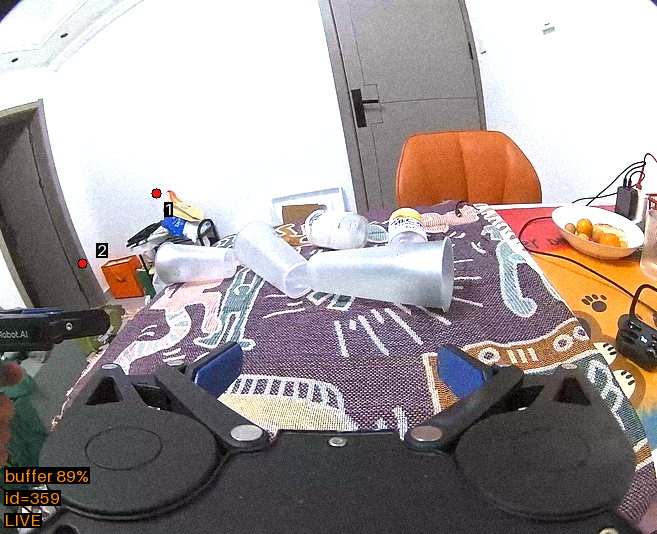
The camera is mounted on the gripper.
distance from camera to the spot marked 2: 1.92m.
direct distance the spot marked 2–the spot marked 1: 1.01m.
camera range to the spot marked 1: 1.81m.
